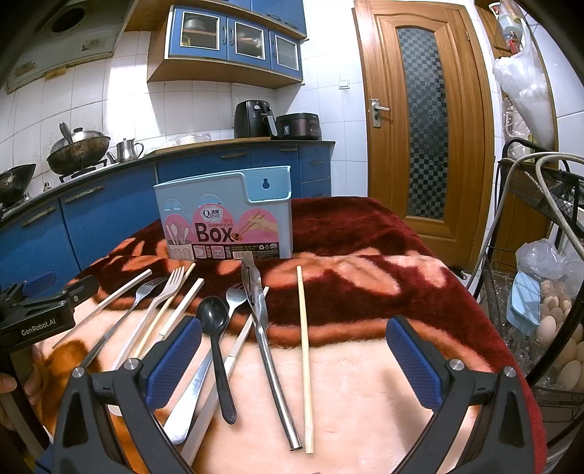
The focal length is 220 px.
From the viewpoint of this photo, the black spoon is 6.8 inches away.
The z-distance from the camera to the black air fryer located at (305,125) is 51.7 inches.
